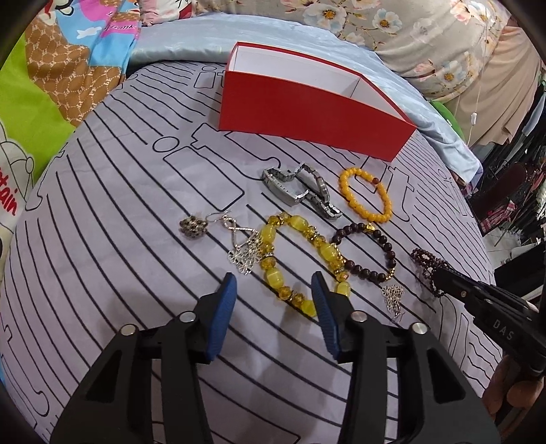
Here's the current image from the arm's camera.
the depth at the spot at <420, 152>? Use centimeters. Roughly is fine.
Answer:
31
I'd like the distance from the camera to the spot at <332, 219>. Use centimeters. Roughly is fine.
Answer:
17
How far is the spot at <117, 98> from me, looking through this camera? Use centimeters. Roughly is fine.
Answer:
19
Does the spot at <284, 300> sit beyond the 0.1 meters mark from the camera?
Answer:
yes
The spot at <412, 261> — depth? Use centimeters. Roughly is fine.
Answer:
17
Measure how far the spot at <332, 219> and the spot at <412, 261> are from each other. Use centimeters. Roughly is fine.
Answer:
10
